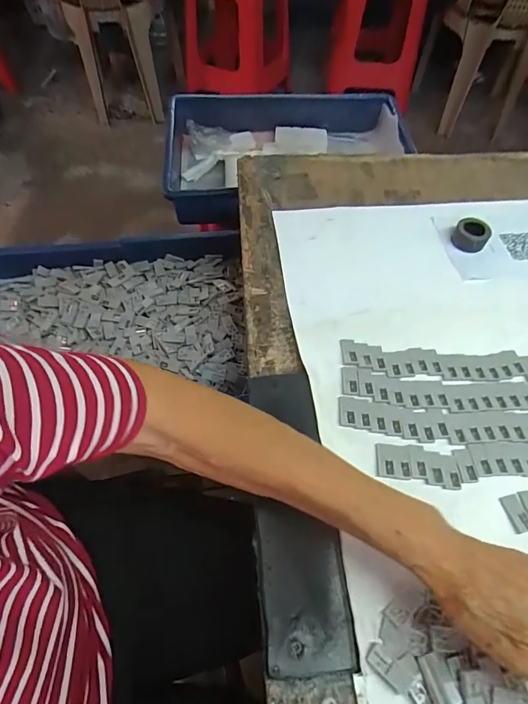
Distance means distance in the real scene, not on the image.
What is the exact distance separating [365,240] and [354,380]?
18.9cm

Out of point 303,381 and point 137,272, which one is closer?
point 303,381

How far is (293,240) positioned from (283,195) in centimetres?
8.9

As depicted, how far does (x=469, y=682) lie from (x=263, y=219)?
1.487ft

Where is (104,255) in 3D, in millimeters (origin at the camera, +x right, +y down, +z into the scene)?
(-242, -147, 627)

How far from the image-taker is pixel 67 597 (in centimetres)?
28.1

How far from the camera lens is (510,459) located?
0.347 metres

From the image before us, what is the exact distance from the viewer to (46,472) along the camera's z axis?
8.56 inches

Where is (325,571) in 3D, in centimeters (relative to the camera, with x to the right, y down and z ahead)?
(4.3, 15.4, 29.1)

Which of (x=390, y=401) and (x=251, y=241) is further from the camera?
(x=251, y=241)

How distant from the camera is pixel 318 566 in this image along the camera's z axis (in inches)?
11.50

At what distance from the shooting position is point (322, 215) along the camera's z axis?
0.507 metres

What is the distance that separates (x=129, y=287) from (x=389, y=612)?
0.508 metres

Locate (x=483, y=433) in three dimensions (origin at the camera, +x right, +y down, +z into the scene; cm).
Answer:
(19.1, 7.1, 35.9)

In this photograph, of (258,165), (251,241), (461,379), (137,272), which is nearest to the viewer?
(461,379)

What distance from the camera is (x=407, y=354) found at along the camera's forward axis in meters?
0.400

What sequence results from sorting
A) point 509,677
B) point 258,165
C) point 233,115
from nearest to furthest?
point 509,677, point 258,165, point 233,115

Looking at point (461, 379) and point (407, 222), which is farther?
point (407, 222)

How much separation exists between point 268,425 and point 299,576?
0.363 feet

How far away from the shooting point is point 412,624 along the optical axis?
0.918ft

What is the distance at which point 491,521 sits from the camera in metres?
0.324

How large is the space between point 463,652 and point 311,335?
0.265 m

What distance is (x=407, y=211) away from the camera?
51.7 centimetres
